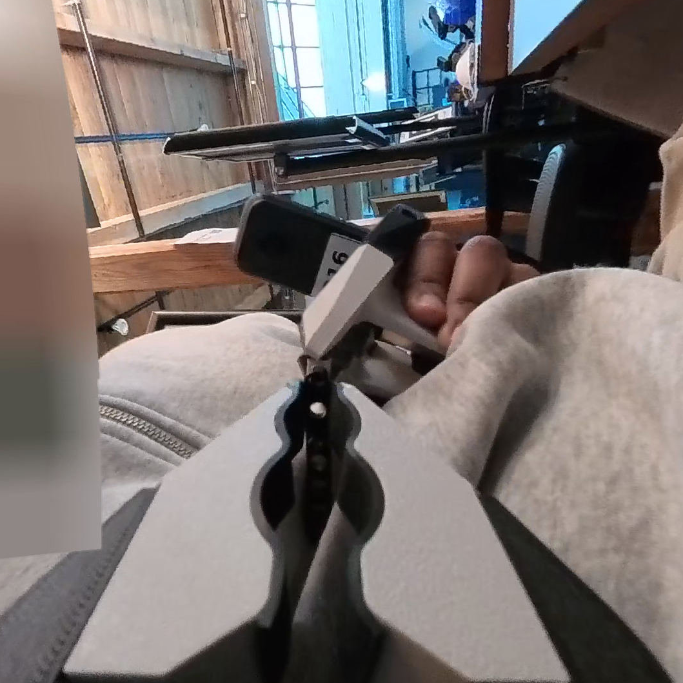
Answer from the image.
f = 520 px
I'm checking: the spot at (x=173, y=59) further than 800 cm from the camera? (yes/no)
no
